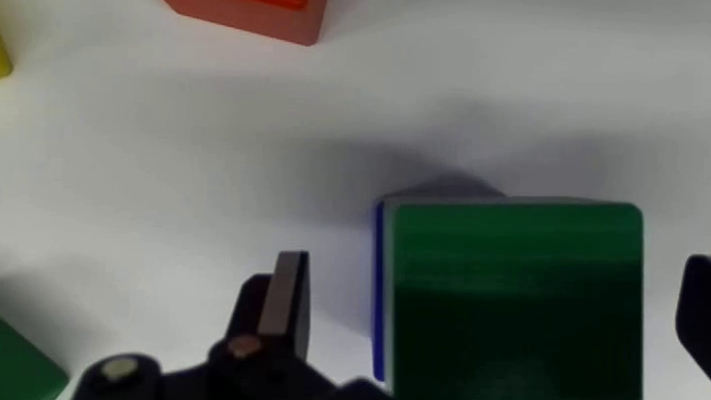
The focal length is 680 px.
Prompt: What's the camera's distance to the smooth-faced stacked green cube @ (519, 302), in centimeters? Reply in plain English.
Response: 13.2 cm.

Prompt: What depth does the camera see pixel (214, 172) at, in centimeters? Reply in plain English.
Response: Its depth is about 23.4 cm.

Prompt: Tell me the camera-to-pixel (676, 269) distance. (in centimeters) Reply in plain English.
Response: Roughly 23.5 cm.

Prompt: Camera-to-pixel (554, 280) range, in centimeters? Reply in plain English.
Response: I'd say 13.2 cm.

